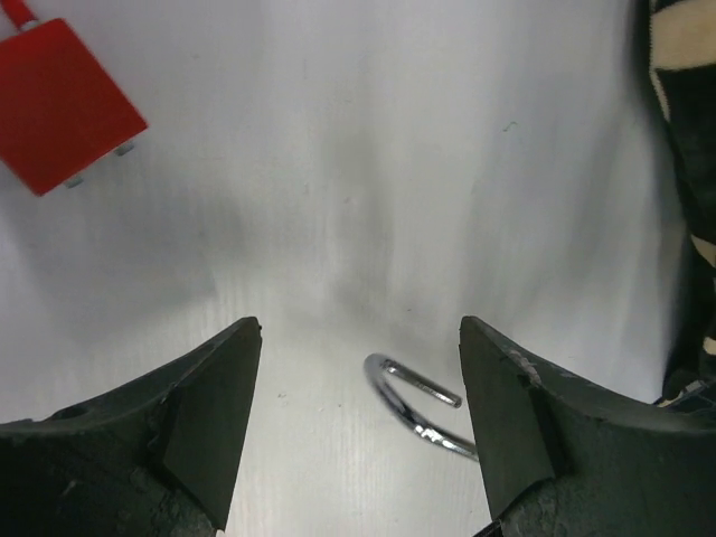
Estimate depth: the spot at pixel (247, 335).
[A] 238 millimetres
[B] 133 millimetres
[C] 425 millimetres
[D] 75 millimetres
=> B
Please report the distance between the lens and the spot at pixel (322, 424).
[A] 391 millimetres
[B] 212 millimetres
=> B
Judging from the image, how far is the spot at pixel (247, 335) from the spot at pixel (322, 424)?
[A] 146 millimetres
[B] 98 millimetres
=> B
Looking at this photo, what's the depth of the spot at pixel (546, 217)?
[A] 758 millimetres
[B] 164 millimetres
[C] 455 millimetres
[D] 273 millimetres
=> D
